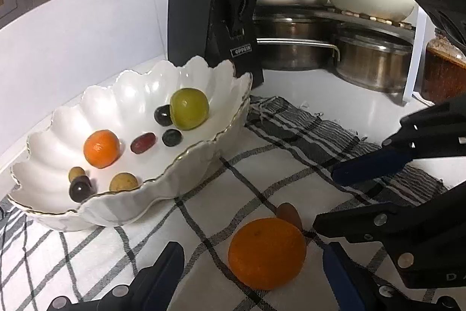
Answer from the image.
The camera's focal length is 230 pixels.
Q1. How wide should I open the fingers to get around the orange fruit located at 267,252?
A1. Maybe 1.8 inches.

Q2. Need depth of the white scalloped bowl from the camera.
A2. Roughly 11.5 inches from the viewpoint.

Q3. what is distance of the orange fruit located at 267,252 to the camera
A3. I'd say 4.9 inches.

